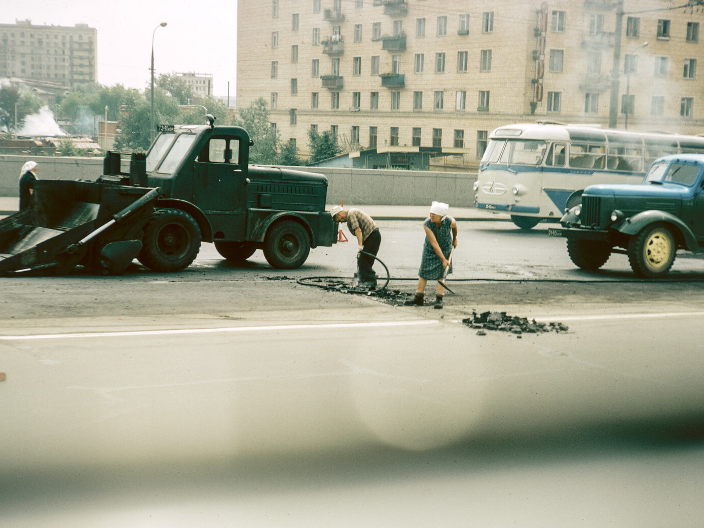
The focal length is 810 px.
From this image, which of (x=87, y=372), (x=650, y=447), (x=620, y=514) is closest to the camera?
(x=620, y=514)

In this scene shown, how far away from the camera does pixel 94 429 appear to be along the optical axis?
533cm

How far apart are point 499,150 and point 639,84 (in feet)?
153

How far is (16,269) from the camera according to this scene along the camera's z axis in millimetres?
11309

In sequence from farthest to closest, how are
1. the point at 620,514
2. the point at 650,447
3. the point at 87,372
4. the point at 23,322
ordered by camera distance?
the point at 23,322
the point at 87,372
the point at 650,447
the point at 620,514

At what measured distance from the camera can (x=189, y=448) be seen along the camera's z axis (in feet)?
16.7

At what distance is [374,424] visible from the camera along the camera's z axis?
226 inches

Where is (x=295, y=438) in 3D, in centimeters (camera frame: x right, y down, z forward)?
(-38, 117, 540)

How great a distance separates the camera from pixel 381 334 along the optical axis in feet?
28.9

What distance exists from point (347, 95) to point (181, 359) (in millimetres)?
72571

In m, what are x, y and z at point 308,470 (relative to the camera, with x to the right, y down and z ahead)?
(-0.26, 1.25, 4.86)

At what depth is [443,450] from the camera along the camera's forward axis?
17.4ft

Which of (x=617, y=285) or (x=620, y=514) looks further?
(x=617, y=285)

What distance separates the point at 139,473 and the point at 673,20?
228ft

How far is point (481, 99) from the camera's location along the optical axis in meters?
66.9

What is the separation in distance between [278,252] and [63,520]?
32.2 feet

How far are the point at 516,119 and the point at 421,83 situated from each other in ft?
36.3

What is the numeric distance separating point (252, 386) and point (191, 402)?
24.7 inches

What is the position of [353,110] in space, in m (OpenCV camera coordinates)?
(0.10, -14.62, 77.07)

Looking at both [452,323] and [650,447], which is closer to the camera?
[650,447]

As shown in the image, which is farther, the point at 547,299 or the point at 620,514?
the point at 547,299

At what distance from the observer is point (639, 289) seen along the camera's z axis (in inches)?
522

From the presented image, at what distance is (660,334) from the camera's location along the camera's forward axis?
9.38m
